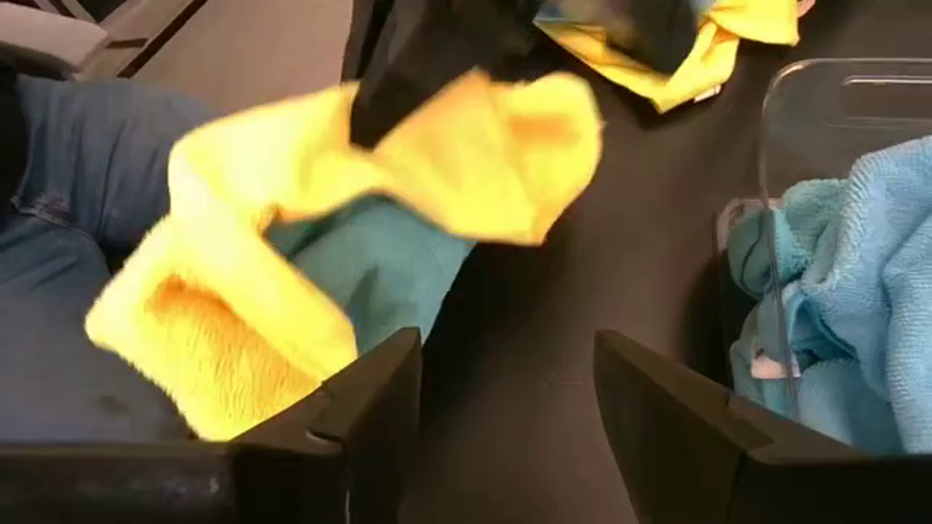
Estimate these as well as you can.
Q: To bring the soft blue towel seen at (852, 224) to the middle of the view, should the viewport pan left or right?
A: Right
Q: Where would the yellow cloth seen at (208, 312) land, top or bottom, once the image is given a quarter-turn clockwise?
A: Top
Q: Would the test x > width / 2 evaluate to true for the soft blue towel seen at (852, 224)?
A: Yes
